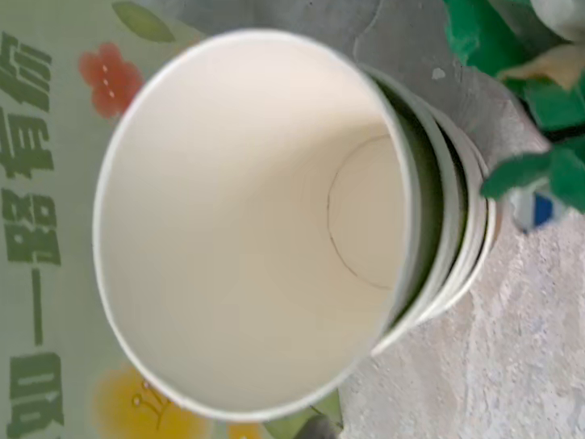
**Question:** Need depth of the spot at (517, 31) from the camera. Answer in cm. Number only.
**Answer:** 12.1

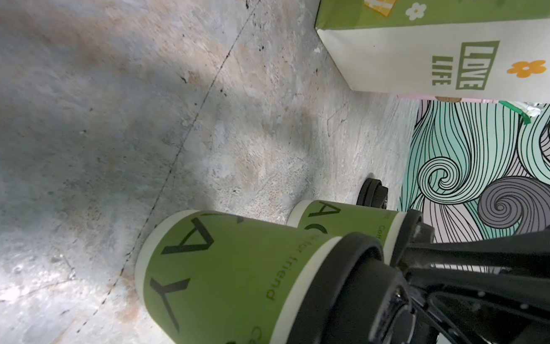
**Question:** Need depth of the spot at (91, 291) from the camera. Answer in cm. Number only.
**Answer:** 13.5

